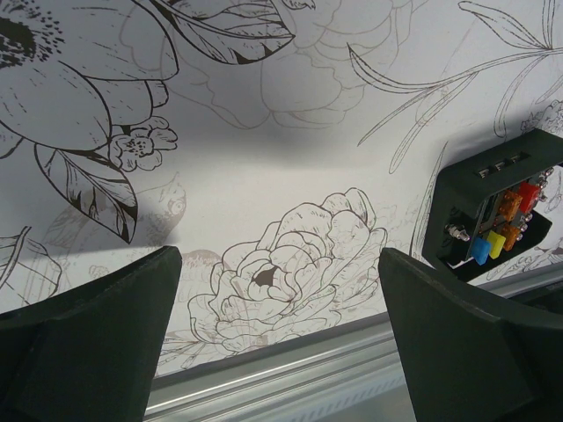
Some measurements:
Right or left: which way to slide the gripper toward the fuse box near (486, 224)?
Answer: Right.
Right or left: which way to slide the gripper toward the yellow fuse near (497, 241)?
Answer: Right.
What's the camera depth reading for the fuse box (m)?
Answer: 0.223 meters.
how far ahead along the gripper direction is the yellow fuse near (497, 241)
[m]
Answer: 0.049 meters.
